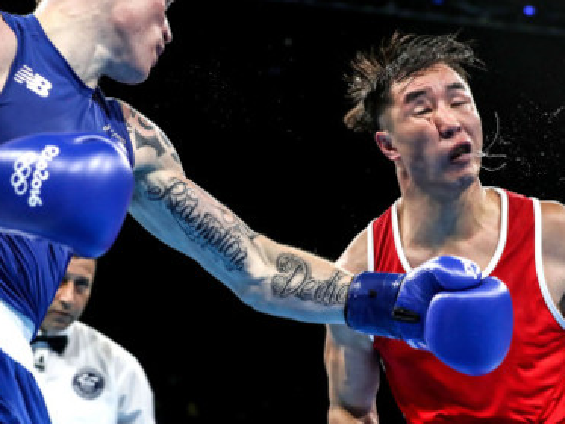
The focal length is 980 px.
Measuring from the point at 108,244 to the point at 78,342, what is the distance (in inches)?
89.4

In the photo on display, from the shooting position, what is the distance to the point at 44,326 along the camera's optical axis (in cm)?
357

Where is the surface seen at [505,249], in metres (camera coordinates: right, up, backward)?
(0.57, -0.10, -2.53)

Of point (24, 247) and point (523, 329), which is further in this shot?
point (523, 329)

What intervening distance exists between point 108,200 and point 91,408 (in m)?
2.17

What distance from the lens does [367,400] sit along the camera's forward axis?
2643 millimetres

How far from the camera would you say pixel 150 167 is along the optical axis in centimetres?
222

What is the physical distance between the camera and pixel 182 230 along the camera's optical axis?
2.21 meters

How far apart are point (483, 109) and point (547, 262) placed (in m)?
0.86

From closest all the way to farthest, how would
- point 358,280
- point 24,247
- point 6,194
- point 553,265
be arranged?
point 6,194
point 24,247
point 358,280
point 553,265

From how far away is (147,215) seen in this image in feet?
7.42

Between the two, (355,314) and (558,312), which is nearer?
(355,314)

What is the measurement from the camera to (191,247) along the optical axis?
2.22 m

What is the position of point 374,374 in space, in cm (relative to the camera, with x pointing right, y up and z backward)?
(25, -44, -266)

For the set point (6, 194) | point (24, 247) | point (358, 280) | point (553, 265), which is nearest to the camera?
point (6, 194)

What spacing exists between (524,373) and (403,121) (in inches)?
29.8

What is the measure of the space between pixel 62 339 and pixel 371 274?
1868mm

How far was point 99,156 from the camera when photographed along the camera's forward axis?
1.52 metres

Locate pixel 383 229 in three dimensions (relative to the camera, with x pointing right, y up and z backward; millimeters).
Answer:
(279, -48, -2698)

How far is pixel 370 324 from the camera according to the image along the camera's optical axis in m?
2.04

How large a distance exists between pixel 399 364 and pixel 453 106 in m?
0.71

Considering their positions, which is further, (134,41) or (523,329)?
(523,329)

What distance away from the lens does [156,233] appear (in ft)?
7.57
